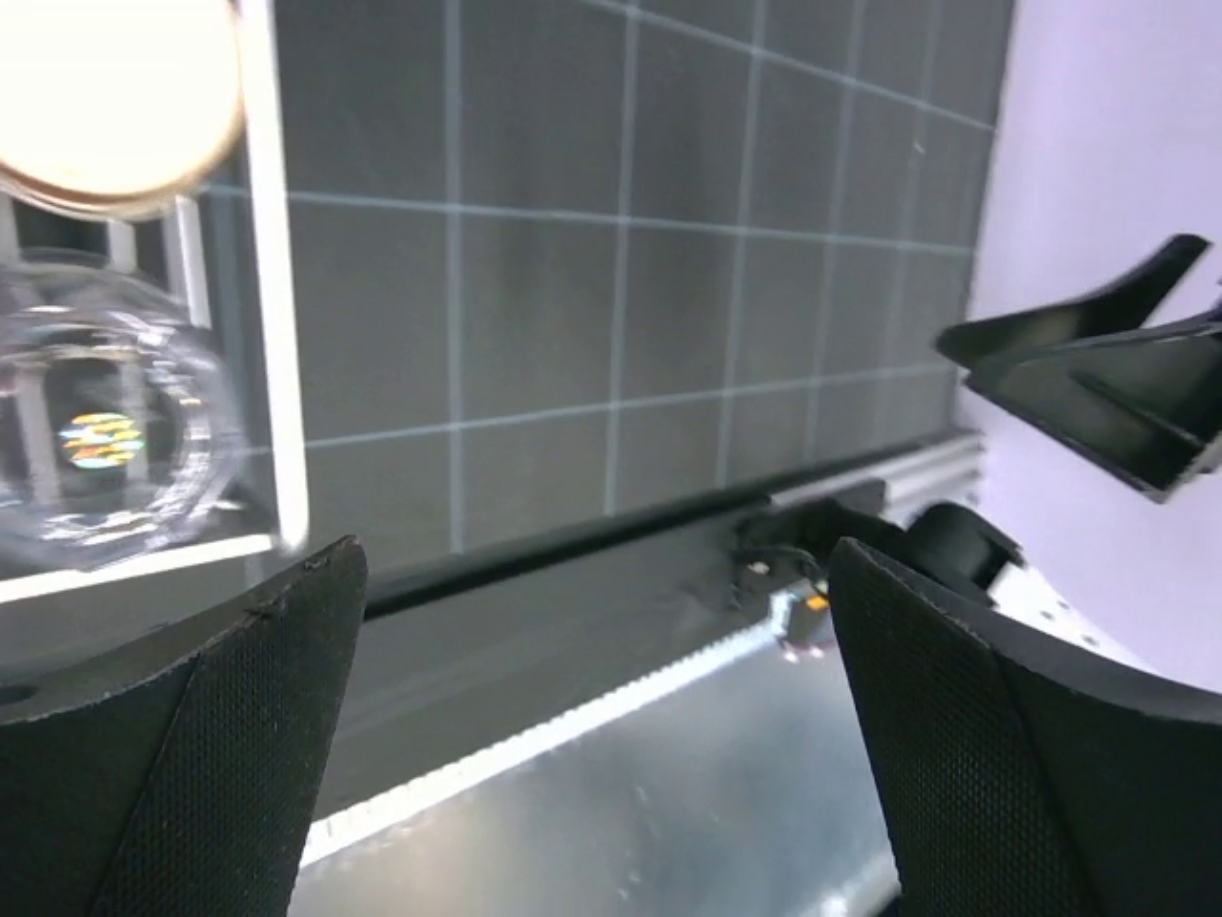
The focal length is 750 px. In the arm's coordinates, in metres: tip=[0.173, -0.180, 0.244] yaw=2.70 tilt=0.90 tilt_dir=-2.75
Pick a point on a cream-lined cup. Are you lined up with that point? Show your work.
Cream-lined cup: pixel (115, 86)
Spot straight below the gripper: (243, 396)
Error right in the image ≈ -0.054 m
Error up in the image ≈ 0.094 m
Image right, in the arm's axes = (cos(yaw), sin(yaw)) = (cos(2.70), sin(2.70)) = (-0.904, 0.427)
Image up, in the arm's axes = (-sin(yaw), cos(yaw)) = (-0.427, -0.904)
Move = error right · image right + error up · image up = -0.054 · (-0.904, 0.427) + 0.094 · (-0.427, -0.904) = (0.009, -0.108) m
Goal = tip + move = (0.173, -0.180) + (0.009, -0.108) = (0.182, -0.288) m
Distance to move = √(0.009² + (-0.108)²) = 0.108 m
Lined up (within 0.02 m)? 0.108 ≥ 0.02, so no
